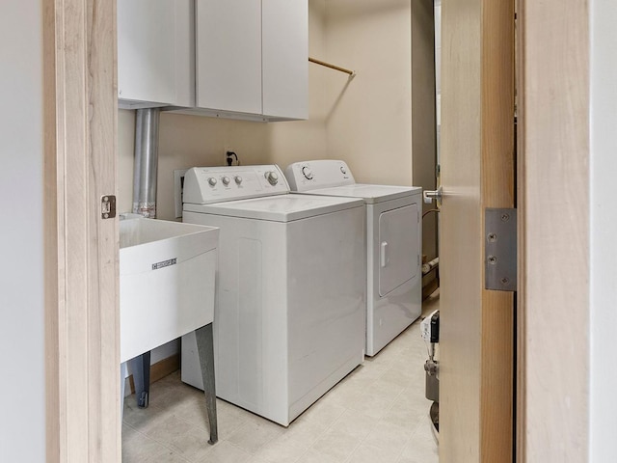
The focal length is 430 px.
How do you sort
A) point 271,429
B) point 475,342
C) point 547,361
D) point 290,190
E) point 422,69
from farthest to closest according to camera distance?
point 422,69 > point 290,190 > point 271,429 > point 475,342 > point 547,361

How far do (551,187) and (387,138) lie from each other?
10.1 feet

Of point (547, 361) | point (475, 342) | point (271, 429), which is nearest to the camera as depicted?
point (547, 361)

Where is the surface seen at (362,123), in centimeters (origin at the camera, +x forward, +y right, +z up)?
(348, 44, 86)

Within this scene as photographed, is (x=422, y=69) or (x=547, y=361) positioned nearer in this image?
(x=547, y=361)

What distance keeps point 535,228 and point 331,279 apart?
1694mm

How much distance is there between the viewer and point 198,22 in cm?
192

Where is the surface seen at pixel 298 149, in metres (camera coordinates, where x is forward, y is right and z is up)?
(3.28, -0.08, 0.62)

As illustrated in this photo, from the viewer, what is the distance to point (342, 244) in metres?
2.19

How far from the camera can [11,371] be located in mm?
963

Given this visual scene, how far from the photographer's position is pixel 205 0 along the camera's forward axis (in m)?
1.94

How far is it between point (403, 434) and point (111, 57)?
67.9 inches

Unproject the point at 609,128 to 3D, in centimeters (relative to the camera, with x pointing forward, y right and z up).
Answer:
(40, 28, 9)

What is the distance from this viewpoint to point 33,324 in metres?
0.99

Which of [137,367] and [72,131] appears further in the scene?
[137,367]

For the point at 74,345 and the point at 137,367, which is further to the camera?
the point at 137,367

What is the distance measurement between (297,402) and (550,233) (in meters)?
1.72

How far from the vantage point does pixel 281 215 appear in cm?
181

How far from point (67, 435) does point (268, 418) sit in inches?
42.4

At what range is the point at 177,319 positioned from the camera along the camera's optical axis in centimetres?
160

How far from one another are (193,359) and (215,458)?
0.60m

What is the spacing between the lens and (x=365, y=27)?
338 centimetres

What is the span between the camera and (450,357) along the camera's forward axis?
981 mm
